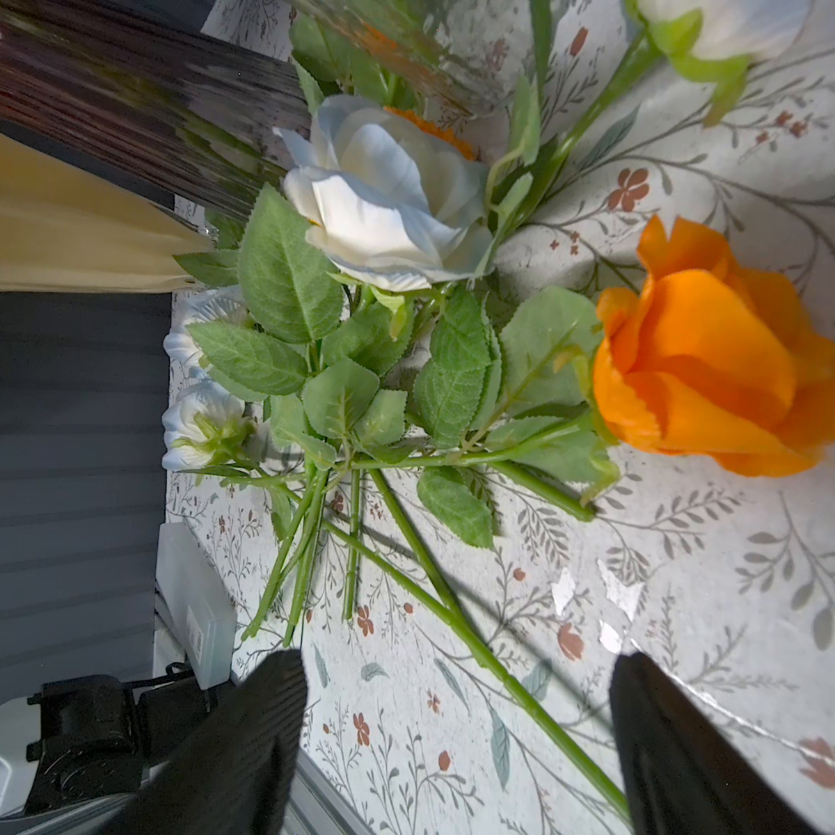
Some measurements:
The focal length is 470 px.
Question: How far forward until the jaws are level with the orange rose at (x=720, y=378) (mm)? A rough figure will do.
Answer: Around 36 mm.

Question: Tell me whether the stem at (x=428, y=601) is left or right of the end effector.
Answer: Left.

Question: to reach the orange rose at (x=720, y=378) do the jaws go right?
Answer: Yes.

